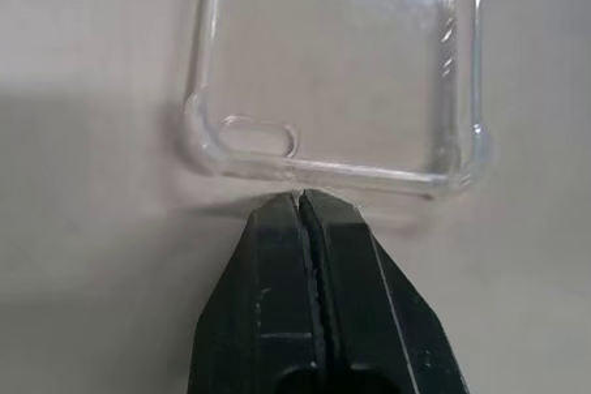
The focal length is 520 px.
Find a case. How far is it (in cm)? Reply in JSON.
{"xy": [335, 63], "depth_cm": 10.6}
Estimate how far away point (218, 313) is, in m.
0.07
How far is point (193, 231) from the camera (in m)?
0.10
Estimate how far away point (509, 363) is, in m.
0.10
